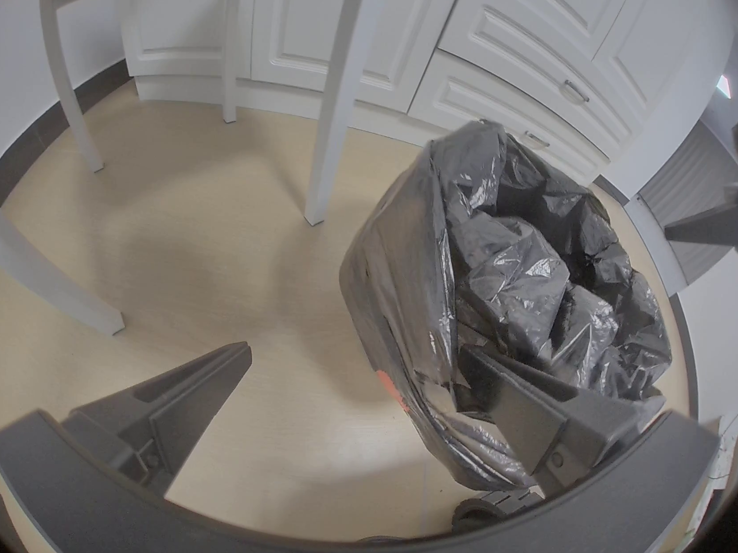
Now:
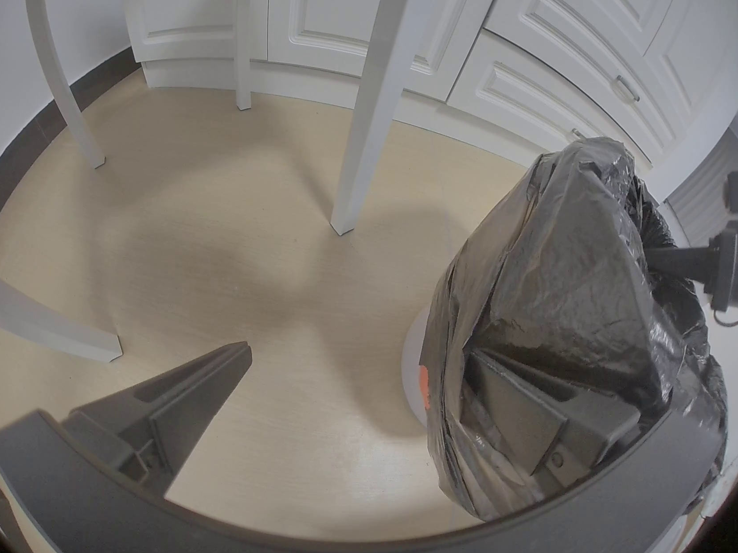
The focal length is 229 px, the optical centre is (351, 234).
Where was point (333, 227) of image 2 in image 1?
[306, 219]
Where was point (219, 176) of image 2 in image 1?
[209, 180]
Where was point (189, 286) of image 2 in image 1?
[185, 268]
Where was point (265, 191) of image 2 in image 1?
[249, 192]
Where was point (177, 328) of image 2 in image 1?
[174, 303]
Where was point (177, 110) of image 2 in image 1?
[169, 122]
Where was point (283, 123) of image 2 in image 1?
[264, 134]
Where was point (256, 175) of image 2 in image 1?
[241, 178]
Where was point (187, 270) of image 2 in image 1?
[183, 256]
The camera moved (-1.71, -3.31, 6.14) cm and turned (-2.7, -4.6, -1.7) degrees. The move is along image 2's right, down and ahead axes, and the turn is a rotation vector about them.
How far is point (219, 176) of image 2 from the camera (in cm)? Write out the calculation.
In image 1: (209, 180)
Lens distortion: too large to triangulate
Depth ≈ 32.5 cm
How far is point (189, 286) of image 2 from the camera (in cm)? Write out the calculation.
In image 1: (185, 268)
Lens distortion: too large to triangulate
Depth ≈ 23.3 cm
